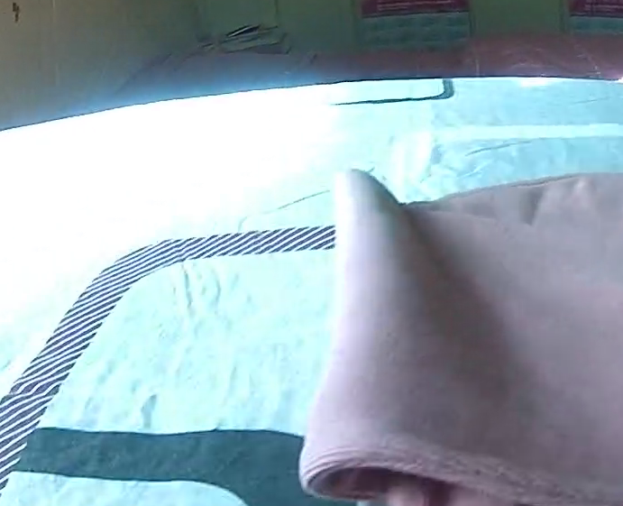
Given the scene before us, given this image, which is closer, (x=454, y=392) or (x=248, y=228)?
(x=454, y=392)

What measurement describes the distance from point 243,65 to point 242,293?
1.71 metres

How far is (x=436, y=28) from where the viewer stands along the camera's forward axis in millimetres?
2399

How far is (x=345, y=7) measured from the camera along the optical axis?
2.42 m

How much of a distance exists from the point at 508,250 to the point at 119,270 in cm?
19.6

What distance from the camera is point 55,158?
0.54 metres

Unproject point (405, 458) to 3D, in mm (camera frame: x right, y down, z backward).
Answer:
(23, 51, -162)

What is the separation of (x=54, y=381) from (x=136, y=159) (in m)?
0.27

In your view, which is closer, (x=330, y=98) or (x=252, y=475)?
(x=252, y=475)

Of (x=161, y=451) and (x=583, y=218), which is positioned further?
(x=583, y=218)

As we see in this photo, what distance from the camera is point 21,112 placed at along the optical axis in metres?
1.34

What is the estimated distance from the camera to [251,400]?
0.775ft

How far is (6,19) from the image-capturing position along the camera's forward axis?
129.0 cm

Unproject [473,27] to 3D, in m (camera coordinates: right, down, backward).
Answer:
(0.577, -0.863, -2.373)

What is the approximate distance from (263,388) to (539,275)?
0.12 meters

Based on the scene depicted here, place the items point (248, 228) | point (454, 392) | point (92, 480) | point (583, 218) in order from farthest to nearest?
1. point (248, 228)
2. point (583, 218)
3. point (92, 480)
4. point (454, 392)

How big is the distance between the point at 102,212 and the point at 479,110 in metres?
0.28

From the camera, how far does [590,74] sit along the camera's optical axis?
140.3 centimetres

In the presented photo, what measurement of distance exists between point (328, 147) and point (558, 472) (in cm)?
31.6

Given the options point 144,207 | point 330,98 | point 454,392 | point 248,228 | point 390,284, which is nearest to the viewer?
point 454,392

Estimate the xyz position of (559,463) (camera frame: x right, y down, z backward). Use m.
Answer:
(0.069, 0.057, -0.172)

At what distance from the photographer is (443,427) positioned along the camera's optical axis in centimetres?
17.5

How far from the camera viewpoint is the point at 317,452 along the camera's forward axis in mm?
170
